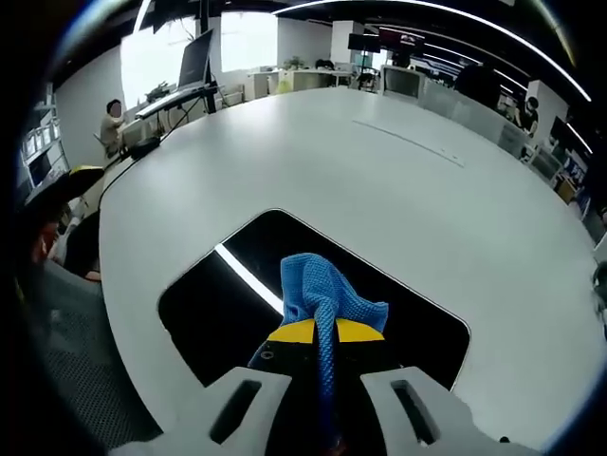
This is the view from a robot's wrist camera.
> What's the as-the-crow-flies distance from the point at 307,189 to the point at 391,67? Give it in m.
2.003 meters
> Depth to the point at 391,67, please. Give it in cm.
134.0 centimeters
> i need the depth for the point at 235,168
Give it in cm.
27.1 centimeters
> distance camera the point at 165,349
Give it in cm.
10.4 centimeters
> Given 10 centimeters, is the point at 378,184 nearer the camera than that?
no
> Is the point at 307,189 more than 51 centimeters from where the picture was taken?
no
